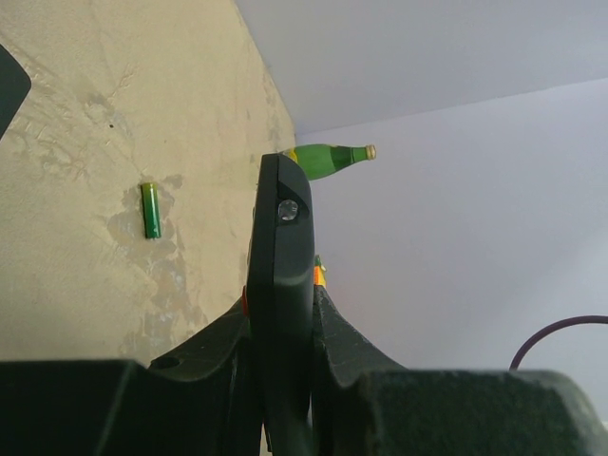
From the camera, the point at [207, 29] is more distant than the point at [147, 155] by 157 mm.
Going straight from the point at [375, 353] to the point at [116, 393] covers 59 mm.
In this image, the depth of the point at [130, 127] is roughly 279 mm.
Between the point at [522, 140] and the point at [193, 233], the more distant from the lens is the point at [522, 140].
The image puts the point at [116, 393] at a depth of 33 mm.
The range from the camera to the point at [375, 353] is 81 mm.
